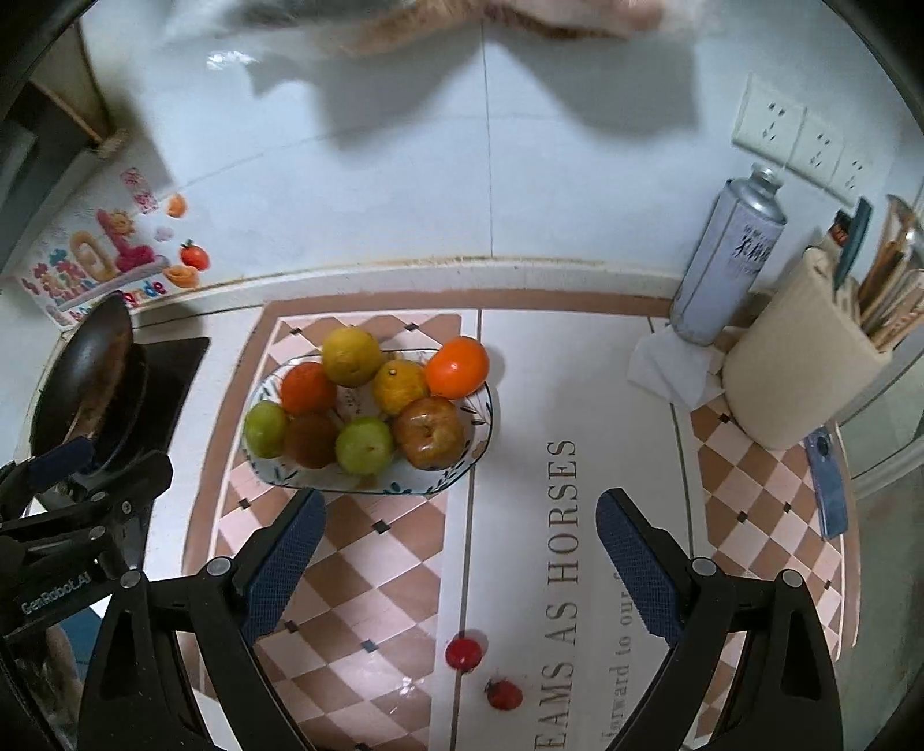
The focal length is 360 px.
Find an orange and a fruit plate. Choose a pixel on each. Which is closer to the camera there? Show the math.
Orange: pixel (457, 371), depth ≈ 31.0 cm
Fruit plate: pixel (354, 402), depth ≈ 37.9 cm
Comparison: 31.0 < 37.9
Closer to the camera: orange
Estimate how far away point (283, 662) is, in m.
0.24
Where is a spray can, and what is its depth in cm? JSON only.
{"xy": [742, 238], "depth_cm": 24.9}
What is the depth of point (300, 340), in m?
0.44
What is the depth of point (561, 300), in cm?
44.2
